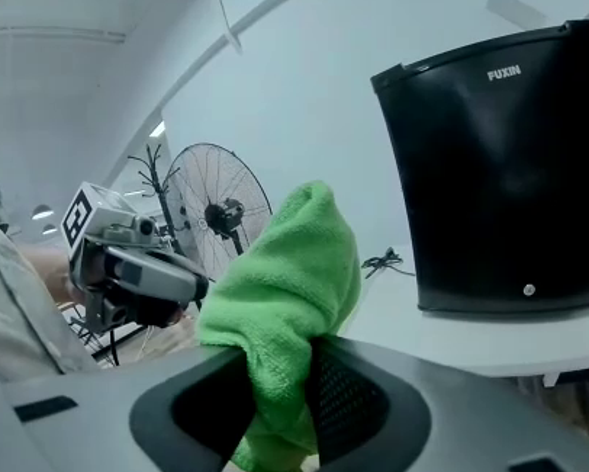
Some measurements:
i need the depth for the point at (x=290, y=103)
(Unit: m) Around 1.020 m.
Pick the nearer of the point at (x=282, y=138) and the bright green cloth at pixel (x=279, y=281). The bright green cloth at pixel (x=279, y=281) sits closer.
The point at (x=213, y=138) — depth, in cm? The camera is 136.7 cm from the point at (x=213, y=138).
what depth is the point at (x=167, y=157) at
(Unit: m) That's 1.882 m.
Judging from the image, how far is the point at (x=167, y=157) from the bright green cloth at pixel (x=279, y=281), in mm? Around 2312 mm, point to point.
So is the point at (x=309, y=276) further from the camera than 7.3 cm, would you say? Yes
